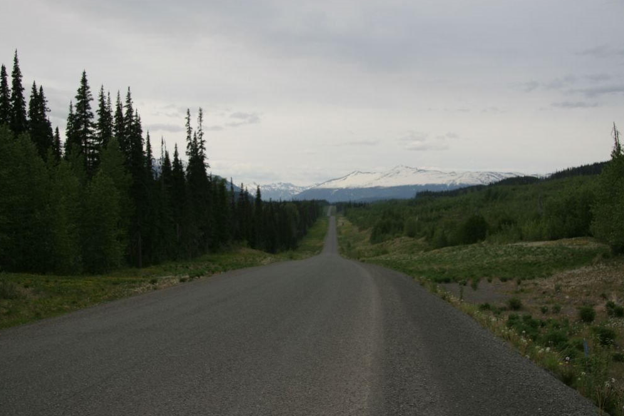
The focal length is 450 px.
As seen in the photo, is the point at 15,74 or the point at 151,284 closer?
the point at 151,284

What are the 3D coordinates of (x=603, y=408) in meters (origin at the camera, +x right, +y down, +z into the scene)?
(3.84, 2.66, 5.97)

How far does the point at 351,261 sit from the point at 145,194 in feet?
83.2

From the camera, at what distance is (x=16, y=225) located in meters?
30.2

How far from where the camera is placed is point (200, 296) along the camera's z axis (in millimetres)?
15955

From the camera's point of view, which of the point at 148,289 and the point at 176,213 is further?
the point at 176,213

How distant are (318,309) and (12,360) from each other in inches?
305

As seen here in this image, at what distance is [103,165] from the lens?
43.9 meters

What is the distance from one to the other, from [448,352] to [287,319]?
4370 millimetres

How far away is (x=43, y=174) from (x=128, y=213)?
14996 mm

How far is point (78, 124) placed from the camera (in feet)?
161

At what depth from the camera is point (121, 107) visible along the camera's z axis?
5245 centimetres

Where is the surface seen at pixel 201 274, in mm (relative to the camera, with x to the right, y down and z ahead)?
(-6535, 3927, 26733)

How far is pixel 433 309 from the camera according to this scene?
46.7 feet

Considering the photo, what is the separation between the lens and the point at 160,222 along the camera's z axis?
57.2 m

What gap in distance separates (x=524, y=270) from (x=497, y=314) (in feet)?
80.7

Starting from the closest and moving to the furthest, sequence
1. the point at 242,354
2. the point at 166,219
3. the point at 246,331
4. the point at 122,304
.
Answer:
1. the point at 242,354
2. the point at 246,331
3. the point at 122,304
4. the point at 166,219

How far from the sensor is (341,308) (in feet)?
45.2

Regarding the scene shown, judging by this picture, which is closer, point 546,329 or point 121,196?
point 546,329

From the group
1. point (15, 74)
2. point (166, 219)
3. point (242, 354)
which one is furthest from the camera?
point (166, 219)

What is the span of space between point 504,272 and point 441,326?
29721mm

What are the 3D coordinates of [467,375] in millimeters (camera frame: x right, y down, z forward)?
(2457, 2642, 7137)

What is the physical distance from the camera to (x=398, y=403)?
5.86m
